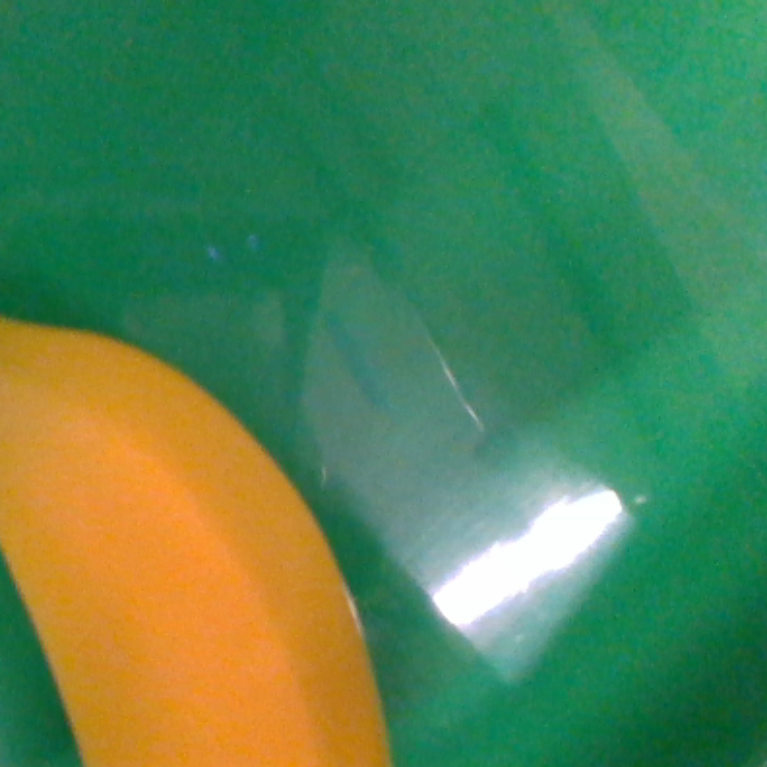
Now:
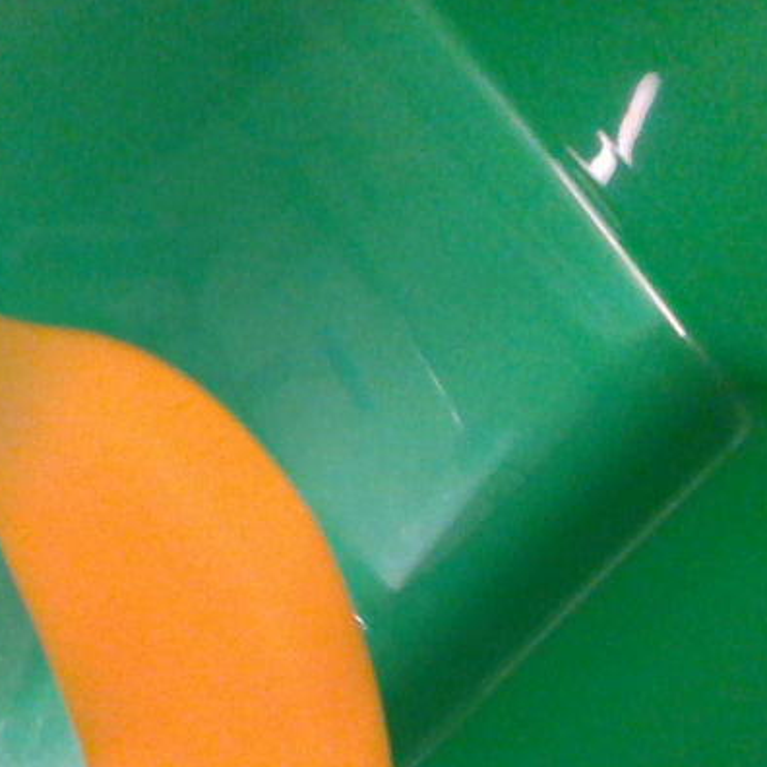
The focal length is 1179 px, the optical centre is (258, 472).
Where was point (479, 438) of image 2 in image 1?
[696, 402]
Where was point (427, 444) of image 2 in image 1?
[608, 411]
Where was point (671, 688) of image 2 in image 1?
out of view
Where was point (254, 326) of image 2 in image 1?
[316, 196]
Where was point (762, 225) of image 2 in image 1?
out of view
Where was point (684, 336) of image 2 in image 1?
out of view
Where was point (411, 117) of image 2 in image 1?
out of view
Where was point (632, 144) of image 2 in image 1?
out of view
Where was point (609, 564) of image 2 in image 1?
out of view
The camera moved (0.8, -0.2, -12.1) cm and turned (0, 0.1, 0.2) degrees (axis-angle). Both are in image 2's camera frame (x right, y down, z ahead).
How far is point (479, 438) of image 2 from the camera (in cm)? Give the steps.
Same point in image 1: (696, 402)
Lens distortion: small
Corrected for the turn = (696, 402) rotated by (0, -0.1, -0.2) degrees = (693, 401)
Parallax in x = 693 − 479 = 214 px
Pixels from centre = 693 − 258 = 435 px
Depth = (focal length × move right − pixels from centre × move ahead) / parallax = (1179 × 0.8 − 435 × (-12.1)) / 214 = (943.2 − (-5263.5)) / 214 = 6206.7 / 214 = 29.0 cm
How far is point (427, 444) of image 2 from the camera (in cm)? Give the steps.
Same point in image 1: (608, 411)
Lens distortion: small
Corrected for the turn = (608, 411) rotated by (0, -0.1, -0.2) degrees = (606, 410)
Parallax in x = 606 − 427 = 179 px
Pixels from centre = 606 − 258 = 348 px
Depth = (focal length × move right − pixels from centre × move ahead) / parallax = (1179 × 0.8 − 348 × (-12.1)) / 179 = (943.2 − (-4210.8)) / 179 = 5154 / 179 = 28.8 cm
